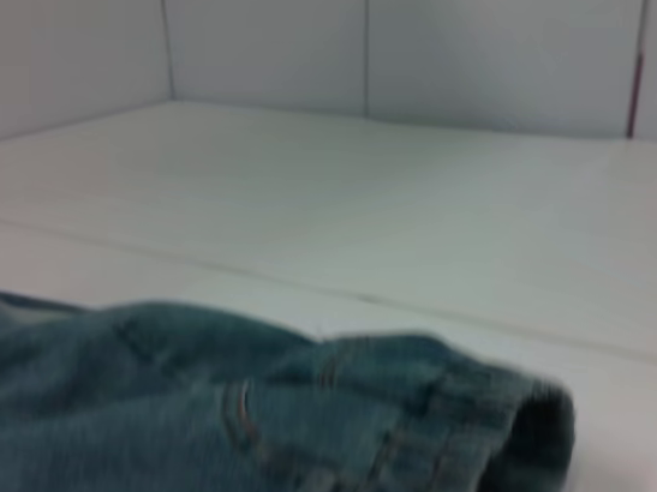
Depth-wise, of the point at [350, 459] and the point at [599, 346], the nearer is the point at [350, 459].
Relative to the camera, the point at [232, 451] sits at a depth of 12 inches.
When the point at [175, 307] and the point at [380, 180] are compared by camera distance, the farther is the point at [380, 180].
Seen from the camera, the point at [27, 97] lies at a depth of 42 inches.
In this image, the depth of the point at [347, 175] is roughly 34 inches.
